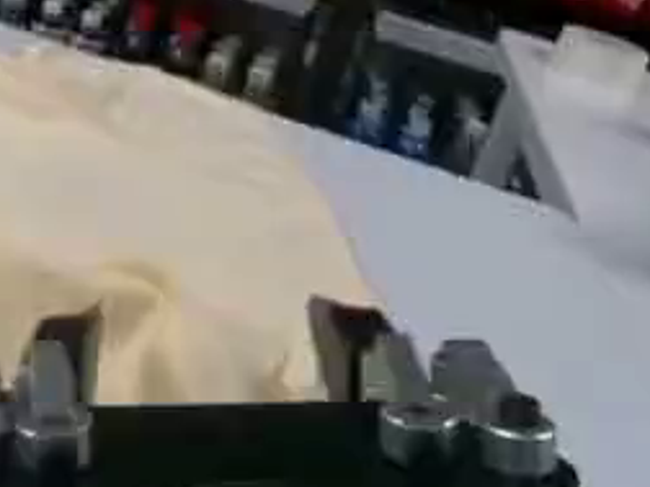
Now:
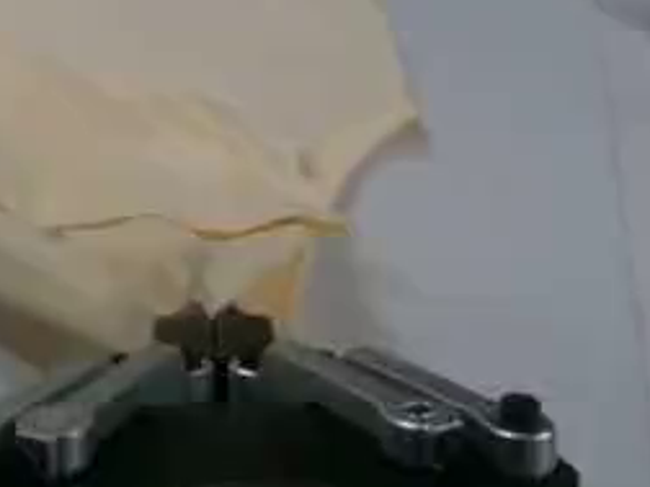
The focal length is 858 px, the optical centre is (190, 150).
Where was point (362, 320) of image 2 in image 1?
out of view
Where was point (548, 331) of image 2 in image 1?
out of view
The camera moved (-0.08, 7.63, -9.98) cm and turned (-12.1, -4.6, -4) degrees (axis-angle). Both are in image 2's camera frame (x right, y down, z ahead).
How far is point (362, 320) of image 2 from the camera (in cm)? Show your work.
In image 1: out of view, so can't triangulate
Estimated depth ≈ 29.6 cm
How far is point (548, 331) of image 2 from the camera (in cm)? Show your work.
In image 1: out of view, so can't triangulate
Estimated depth ≈ 31.9 cm
